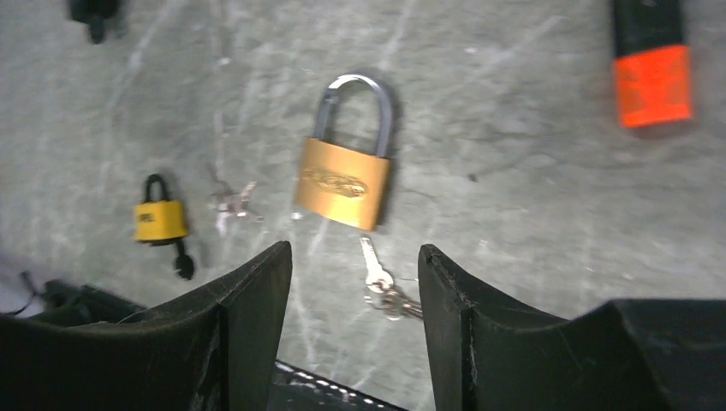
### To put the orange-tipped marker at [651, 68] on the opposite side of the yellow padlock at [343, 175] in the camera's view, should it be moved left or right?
Left.

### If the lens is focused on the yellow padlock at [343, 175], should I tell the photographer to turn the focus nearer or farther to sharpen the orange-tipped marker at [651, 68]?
Nearer.

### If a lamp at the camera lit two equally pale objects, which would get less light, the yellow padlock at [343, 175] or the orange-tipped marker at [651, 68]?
The yellow padlock.

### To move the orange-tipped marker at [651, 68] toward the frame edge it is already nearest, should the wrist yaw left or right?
Left.

